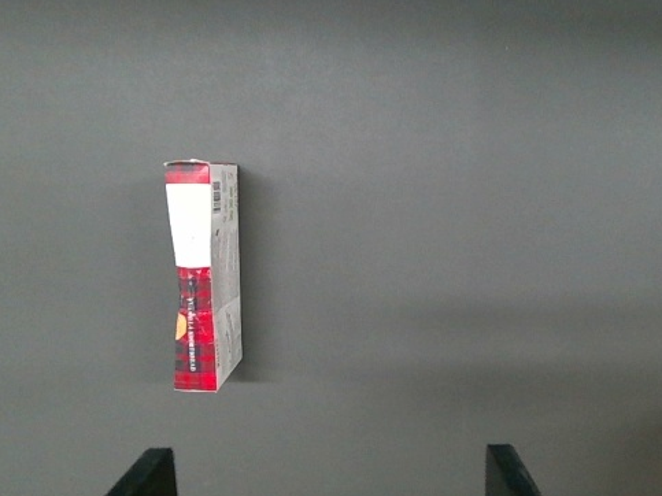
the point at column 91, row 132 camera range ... 54 cm
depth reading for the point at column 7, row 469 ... 60 cm
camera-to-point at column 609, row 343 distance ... 54 cm
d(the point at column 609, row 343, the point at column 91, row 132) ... 57 cm
